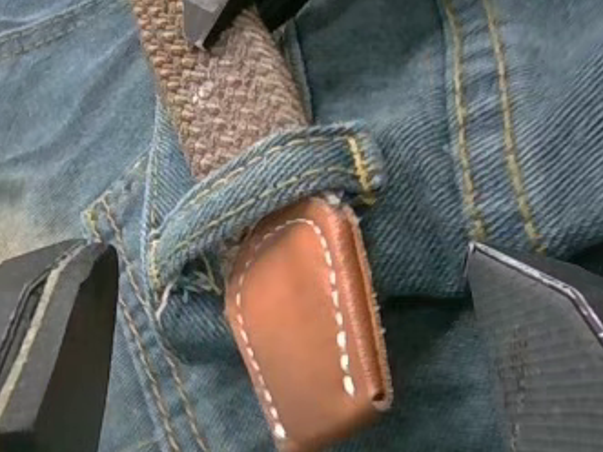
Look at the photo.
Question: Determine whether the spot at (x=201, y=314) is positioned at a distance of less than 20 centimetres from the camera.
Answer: yes

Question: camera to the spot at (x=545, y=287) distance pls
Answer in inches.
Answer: 3.7 inches

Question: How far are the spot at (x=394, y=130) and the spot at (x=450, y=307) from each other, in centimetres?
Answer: 3.3 centimetres

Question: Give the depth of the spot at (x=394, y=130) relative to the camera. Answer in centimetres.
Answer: 13.2 centimetres

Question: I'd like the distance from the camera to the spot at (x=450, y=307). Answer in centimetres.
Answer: 12.3 centimetres

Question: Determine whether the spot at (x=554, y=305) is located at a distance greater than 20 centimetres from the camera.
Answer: no

